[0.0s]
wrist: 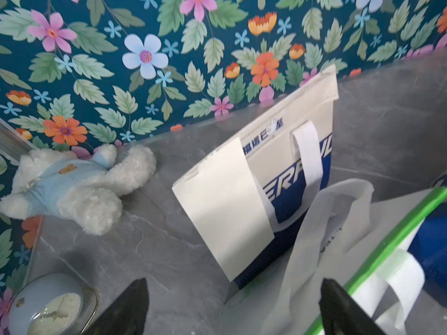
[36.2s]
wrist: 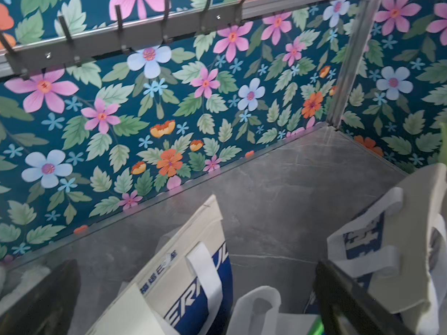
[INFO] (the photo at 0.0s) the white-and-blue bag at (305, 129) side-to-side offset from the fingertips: 73 millimetres right
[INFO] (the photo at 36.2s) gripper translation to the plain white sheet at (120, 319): 77 millimetres left, 163 millimetres down, 71 millimetres forward
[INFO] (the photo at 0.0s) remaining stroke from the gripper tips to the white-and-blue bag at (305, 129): 174 millimetres
